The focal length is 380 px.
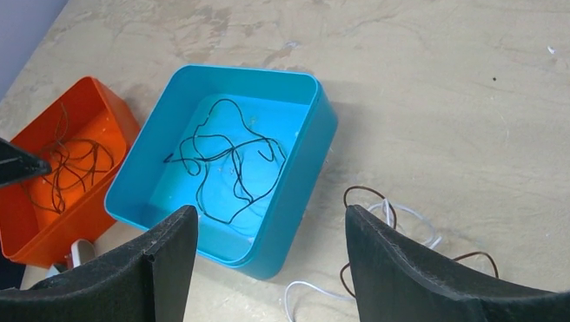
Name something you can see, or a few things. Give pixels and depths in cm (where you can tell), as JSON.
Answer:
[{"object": "blue tray", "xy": [304, 177], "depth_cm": 33.7}, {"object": "black cable", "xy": [229, 154]}]

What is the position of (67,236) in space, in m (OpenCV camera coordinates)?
(-0.240, 0.083, 0.404)

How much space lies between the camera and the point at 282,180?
30.8 cm

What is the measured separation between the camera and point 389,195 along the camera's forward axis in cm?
32.8

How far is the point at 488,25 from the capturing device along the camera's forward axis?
1.211 feet

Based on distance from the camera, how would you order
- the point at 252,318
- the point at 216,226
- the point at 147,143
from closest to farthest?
1. the point at 252,318
2. the point at 216,226
3. the point at 147,143

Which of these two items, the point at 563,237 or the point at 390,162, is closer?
the point at 563,237

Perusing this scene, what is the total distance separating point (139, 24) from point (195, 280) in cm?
44.5

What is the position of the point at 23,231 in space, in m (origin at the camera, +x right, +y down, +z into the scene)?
(-0.320, 0.086, 0.445)

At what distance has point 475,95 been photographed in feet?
1.12

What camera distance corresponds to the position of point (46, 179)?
0.51 m

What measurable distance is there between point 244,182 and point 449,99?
211 millimetres

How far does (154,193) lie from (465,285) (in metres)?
0.40

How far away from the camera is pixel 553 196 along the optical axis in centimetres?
28.2

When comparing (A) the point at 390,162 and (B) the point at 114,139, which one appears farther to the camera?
(B) the point at 114,139

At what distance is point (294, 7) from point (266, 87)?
149 mm

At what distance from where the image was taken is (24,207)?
481 mm

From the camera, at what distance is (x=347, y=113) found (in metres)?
0.38
